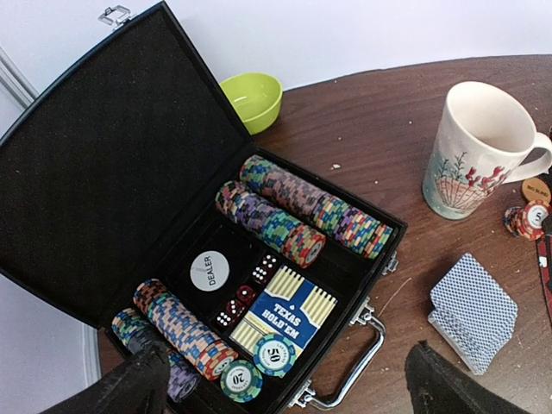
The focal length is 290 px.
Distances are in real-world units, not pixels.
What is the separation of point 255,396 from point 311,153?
0.29m

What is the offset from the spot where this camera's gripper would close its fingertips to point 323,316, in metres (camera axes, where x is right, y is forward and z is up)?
(0.035, 0.161, -0.040)

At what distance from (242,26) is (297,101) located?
0.474ft

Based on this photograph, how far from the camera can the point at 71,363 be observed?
0.29 m

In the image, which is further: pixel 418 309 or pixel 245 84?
pixel 245 84

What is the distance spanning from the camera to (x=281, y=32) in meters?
0.37

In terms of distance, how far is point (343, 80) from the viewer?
17.37 inches

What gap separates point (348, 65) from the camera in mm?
434

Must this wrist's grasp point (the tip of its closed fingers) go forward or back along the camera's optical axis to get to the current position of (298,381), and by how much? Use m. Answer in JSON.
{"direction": "forward", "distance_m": 0.133}

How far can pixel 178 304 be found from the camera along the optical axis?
275 mm

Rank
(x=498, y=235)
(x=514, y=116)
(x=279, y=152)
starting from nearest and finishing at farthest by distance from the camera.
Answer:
(x=514, y=116), (x=498, y=235), (x=279, y=152)

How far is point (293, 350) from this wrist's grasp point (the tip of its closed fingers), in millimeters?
166

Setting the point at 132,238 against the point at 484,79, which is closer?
the point at 132,238

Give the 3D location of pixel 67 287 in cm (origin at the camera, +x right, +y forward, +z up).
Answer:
(-22.7, 23.9, -7.5)

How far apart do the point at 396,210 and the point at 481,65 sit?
402 millimetres

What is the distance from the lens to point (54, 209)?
215 millimetres

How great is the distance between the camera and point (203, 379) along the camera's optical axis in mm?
252

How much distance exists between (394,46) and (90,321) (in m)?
0.59

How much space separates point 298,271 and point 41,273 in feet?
0.87

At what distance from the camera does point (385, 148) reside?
364 millimetres

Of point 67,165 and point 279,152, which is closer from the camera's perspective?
point 67,165

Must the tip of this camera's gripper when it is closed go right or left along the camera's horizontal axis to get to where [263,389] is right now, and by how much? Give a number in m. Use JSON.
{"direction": "left", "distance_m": 0.020}

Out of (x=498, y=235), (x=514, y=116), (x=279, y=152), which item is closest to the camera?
(x=514, y=116)

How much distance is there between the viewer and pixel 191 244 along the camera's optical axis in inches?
12.45

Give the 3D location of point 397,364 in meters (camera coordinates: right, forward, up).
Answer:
(0.112, 0.247, -0.147)

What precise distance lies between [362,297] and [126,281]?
0.25 m

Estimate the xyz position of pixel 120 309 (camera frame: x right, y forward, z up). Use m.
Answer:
(-0.181, 0.274, -0.103)
